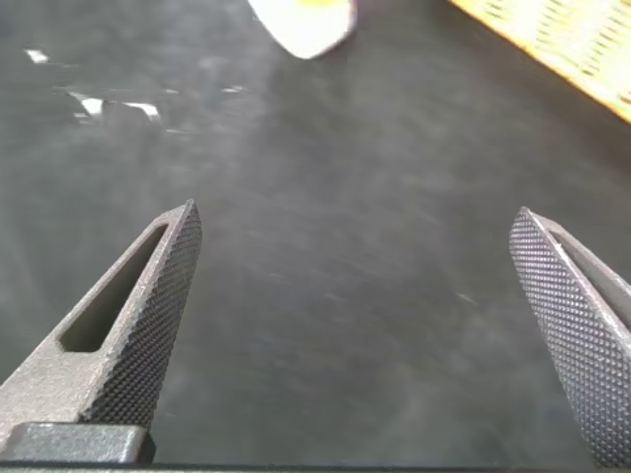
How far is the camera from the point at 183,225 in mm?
122

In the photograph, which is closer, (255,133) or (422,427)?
(422,427)

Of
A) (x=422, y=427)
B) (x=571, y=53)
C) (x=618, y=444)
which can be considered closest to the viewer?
(x=618, y=444)

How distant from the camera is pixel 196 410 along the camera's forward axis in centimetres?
22.2

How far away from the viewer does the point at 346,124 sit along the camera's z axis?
0.26 m

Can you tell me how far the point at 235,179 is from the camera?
260 millimetres

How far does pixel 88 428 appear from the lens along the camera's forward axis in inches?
2.69

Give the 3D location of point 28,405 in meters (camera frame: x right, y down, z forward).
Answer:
(-0.049, 0.029, 0.073)

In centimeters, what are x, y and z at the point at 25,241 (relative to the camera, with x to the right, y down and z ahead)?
(-18.4, 0.3, 27.1)

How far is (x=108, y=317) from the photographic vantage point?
9.4cm

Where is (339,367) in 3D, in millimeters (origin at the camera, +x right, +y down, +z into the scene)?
(12, 67, 217)

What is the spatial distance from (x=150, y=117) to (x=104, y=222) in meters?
0.08

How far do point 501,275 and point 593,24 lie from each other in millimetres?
130

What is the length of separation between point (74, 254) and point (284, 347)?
0.476 feet

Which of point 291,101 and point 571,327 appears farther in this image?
point 291,101

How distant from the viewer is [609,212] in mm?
215

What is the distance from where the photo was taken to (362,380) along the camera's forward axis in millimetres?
213

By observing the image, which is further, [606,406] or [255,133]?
[255,133]

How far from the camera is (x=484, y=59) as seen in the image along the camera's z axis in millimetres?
254

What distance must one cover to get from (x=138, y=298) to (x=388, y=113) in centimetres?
20.0

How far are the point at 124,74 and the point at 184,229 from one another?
22.9cm

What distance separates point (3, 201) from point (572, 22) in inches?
13.95

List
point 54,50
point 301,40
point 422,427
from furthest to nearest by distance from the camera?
point 54,50 → point 301,40 → point 422,427
